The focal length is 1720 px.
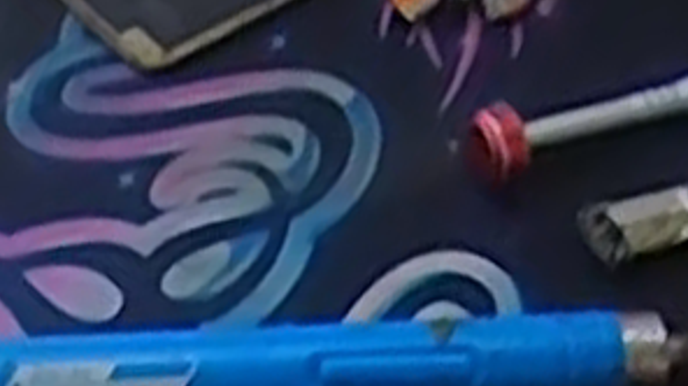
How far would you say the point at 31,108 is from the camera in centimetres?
40.9

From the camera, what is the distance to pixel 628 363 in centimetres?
34.7

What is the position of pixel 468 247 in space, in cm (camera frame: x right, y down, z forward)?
(2.7, 1.2, 38.1)

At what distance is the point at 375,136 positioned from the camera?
40.8cm

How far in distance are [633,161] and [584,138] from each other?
13 millimetres

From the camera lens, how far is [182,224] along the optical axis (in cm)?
38.5

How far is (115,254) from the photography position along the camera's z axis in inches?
14.88

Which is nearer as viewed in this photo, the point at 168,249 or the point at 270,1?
the point at 168,249

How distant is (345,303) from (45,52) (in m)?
0.102

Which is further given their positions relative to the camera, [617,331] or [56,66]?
[56,66]

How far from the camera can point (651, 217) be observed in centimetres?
37.9

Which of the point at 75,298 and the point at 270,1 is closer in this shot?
the point at 75,298

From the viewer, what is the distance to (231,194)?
0.392m

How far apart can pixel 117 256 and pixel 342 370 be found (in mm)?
64

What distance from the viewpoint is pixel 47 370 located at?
33.4 cm

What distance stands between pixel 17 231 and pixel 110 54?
5.9cm

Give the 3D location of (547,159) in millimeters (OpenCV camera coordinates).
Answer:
(46, -8, 391)

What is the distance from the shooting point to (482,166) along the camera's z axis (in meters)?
0.390

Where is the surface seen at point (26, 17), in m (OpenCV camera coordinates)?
(-0.080, -0.044, 0.429)

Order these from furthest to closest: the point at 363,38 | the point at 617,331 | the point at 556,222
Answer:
the point at 363,38 > the point at 556,222 > the point at 617,331

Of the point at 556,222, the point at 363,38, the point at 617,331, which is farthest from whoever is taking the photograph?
the point at 363,38

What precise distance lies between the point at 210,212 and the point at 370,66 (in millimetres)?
60

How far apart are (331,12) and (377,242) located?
7.3cm
